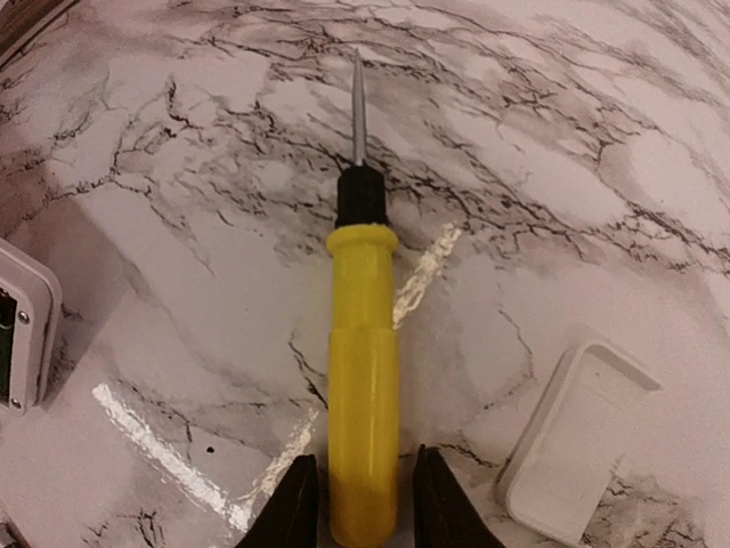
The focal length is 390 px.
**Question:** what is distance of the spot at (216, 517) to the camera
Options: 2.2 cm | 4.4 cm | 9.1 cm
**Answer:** 9.1 cm

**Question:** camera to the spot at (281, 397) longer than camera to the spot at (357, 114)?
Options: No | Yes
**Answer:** No

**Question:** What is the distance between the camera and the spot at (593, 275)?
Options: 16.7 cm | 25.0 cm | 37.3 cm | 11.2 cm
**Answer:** 11.2 cm

